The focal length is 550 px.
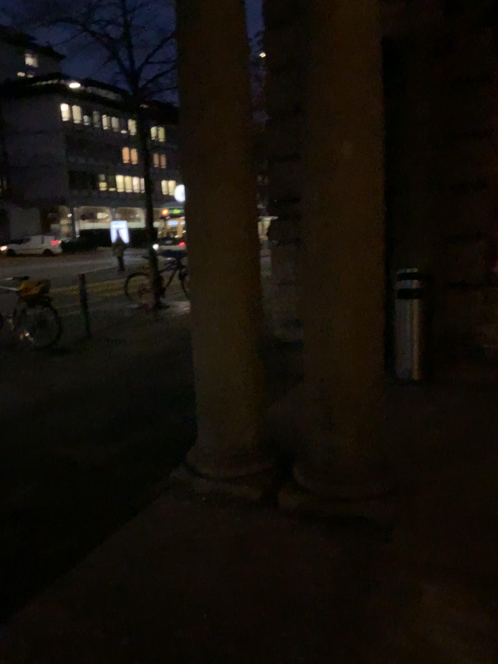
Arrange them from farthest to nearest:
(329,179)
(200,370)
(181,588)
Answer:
(200,370) → (329,179) → (181,588)

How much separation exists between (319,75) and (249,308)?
1184mm

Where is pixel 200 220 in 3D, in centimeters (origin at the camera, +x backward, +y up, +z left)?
(-294, 55, 26)

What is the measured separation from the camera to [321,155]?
2633mm

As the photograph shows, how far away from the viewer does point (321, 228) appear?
2.69m

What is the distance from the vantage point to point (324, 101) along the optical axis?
102 inches

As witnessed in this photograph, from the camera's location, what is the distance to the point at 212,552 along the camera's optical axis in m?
2.56

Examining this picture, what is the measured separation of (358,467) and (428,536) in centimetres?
45

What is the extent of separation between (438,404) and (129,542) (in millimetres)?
2601

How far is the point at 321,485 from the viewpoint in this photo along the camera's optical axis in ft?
9.55

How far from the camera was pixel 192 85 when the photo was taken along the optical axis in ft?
9.26

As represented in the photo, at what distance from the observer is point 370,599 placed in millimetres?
2176

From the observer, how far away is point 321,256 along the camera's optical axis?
2.71 metres

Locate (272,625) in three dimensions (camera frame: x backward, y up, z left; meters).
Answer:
(-2.05, -1.11, -0.09)

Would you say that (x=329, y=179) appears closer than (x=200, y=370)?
Yes

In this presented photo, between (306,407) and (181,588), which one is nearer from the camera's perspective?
(181,588)

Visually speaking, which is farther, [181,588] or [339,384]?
[339,384]

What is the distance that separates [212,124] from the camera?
9.27 ft

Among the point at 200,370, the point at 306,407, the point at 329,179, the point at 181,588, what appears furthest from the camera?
the point at 306,407

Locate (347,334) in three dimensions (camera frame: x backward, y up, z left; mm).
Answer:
(-2682, -48, -482)

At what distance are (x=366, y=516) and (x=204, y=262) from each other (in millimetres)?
1534

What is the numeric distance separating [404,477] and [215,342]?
52.3 inches

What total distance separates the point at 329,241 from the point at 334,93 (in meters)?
0.68
